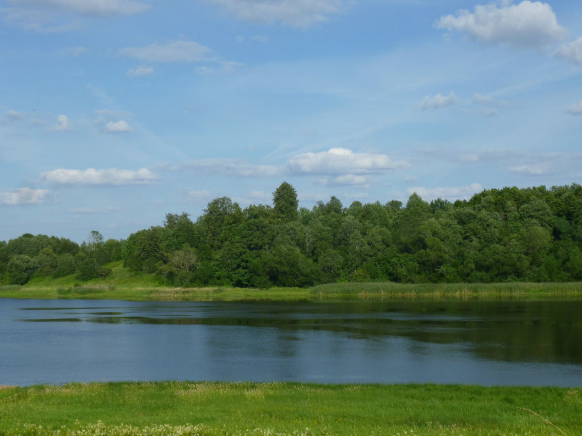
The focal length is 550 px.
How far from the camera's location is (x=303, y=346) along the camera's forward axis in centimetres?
3660

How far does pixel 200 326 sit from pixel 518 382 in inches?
1305

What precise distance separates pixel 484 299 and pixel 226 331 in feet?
132

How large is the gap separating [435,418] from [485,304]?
2126 inches

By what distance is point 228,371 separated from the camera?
28.7 m

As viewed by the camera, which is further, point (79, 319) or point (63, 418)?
point (79, 319)

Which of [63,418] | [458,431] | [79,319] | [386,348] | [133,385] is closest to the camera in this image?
[458,431]

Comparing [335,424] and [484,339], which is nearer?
[335,424]

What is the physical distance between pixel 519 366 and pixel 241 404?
655 inches

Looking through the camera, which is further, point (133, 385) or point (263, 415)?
point (133, 385)

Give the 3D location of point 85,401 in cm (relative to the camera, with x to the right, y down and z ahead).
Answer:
(-704, 629, 1898)

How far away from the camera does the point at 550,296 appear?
72.5 meters

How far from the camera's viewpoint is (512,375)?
82.2 ft

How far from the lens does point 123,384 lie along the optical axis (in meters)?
23.6

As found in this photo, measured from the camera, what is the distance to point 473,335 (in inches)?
1539

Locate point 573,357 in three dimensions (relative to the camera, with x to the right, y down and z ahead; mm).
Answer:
(15724, 7768, 29710)

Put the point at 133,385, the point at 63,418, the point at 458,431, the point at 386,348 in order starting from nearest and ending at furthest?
the point at 458,431 < the point at 63,418 < the point at 133,385 < the point at 386,348

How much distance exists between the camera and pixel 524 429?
1147 cm

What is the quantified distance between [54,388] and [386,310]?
43914 mm

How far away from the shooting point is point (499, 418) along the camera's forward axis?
14071mm

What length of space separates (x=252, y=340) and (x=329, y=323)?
11.2 m

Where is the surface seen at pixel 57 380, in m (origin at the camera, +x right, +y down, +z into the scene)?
(-11.51, 8.07, 27.44)

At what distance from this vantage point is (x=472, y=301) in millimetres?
69899
